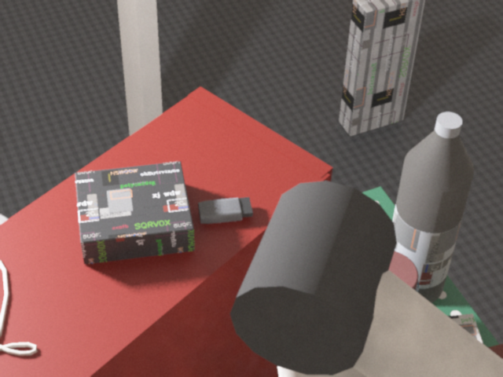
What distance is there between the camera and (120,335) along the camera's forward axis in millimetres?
720

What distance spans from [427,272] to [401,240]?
63 millimetres

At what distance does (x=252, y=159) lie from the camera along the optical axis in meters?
0.853

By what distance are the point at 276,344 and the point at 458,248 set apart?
2153 millimetres

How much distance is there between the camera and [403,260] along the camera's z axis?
1.228m

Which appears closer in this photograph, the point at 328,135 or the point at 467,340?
the point at 467,340

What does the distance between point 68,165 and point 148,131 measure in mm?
2029

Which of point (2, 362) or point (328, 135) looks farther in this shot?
point (328, 135)

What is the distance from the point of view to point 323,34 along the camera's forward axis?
3.319 metres

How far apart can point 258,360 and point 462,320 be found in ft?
1.401

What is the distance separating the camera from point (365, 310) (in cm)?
56.1

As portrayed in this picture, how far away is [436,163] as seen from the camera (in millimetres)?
1187

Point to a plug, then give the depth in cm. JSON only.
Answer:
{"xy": [225, 210], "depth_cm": 79.6}

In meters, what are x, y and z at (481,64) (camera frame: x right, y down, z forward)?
(0.762, -0.410, 3.226)

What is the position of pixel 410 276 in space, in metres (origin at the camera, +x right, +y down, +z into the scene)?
(0.198, 0.110, 1.210)

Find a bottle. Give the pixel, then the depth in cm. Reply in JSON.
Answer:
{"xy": [433, 203], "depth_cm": 121.2}

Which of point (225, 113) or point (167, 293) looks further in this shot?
point (225, 113)

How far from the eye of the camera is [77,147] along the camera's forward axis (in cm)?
290.8

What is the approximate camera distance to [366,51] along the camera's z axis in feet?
8.987
